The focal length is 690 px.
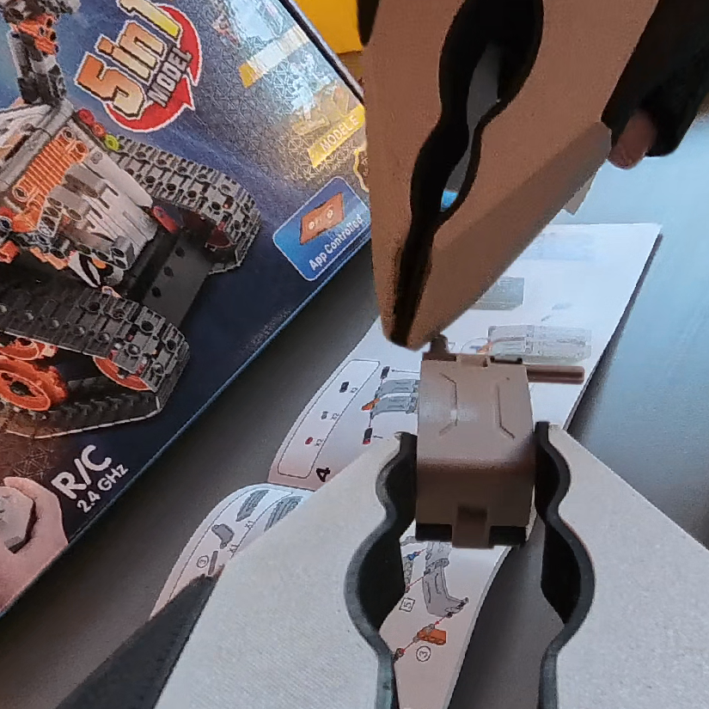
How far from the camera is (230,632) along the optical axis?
8.4cm

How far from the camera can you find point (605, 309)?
0.994 ft

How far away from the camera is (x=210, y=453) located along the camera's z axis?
1.113 ft

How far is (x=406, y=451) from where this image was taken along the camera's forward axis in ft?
0.415

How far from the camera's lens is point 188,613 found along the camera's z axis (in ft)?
0.291

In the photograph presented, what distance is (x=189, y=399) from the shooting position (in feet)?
1.044

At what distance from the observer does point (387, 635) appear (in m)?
0.210
